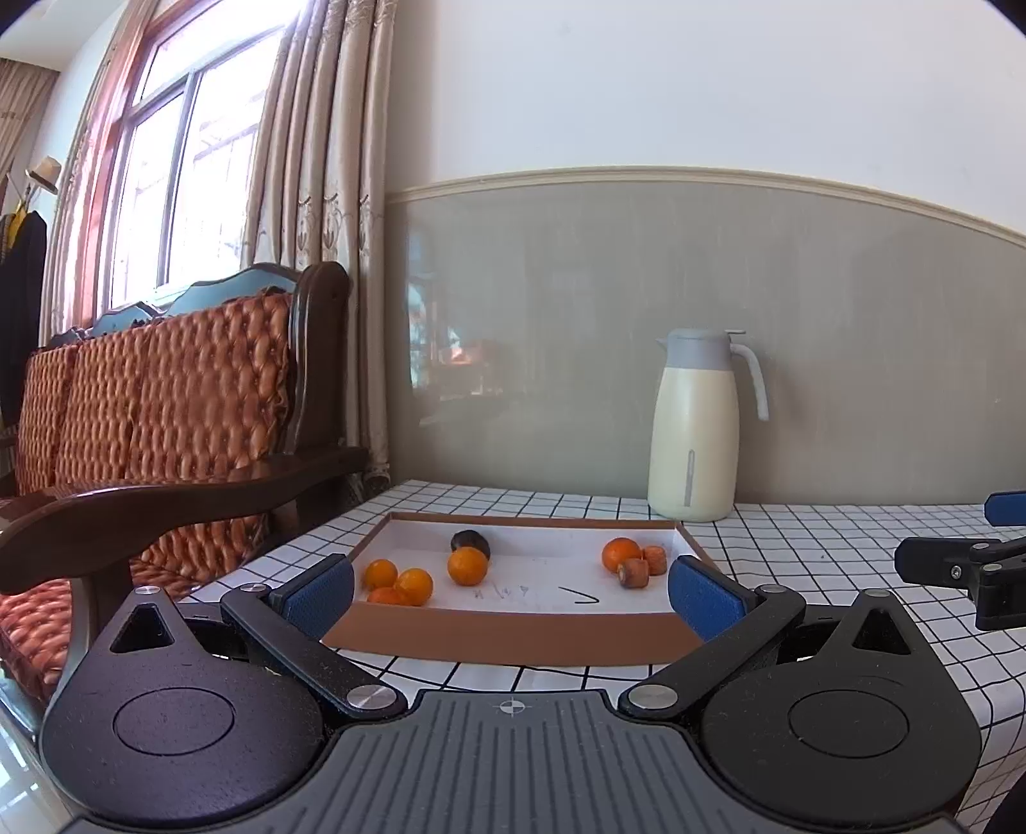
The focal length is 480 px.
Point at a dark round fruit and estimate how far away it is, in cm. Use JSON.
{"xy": [468, 537], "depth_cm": 50.6}
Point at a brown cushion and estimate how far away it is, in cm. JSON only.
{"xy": [215, 374], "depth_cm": 77.0}
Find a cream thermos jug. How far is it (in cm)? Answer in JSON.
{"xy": [696, 426], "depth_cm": 63.0}
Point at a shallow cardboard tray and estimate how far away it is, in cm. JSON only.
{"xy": [543, 595], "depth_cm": 44.6}
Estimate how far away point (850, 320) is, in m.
0.664
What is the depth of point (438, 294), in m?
0.856
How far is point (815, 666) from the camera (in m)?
0.060
